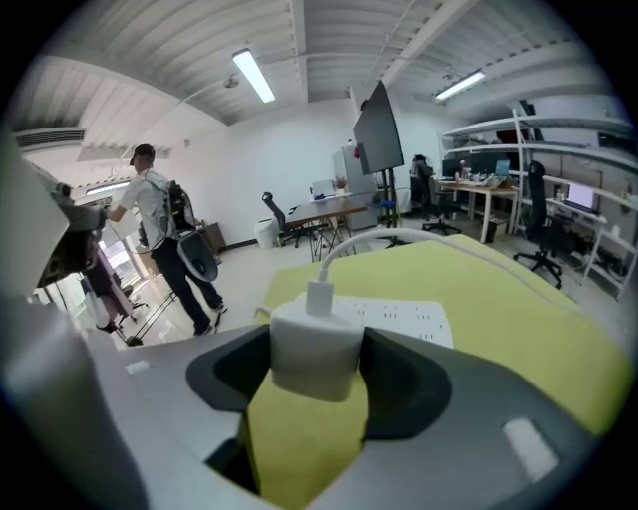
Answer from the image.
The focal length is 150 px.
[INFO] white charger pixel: (x=316, y=340)
